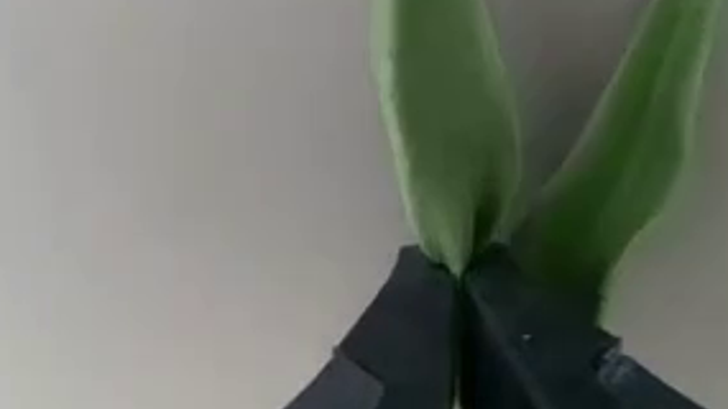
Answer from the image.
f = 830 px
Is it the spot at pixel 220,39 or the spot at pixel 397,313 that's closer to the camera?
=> spot at pixel 397,313
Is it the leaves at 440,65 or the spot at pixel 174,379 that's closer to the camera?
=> leaves at 440,65
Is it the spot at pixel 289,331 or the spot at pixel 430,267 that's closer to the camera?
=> spot at pixel 430,267
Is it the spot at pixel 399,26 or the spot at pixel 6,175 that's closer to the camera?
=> spot at pixel 399,26
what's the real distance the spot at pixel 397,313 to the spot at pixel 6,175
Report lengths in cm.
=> 7.7
